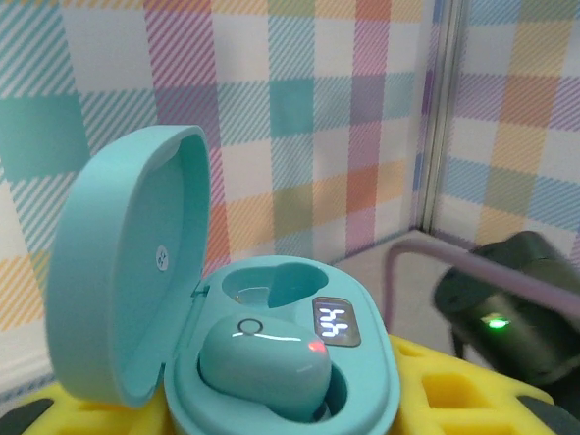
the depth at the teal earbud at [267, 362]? 0.057 m
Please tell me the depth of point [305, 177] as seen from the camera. 0.675 m
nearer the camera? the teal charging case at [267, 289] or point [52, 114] the teal charging case at [267, 289]
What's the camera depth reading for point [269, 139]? 0.603 m
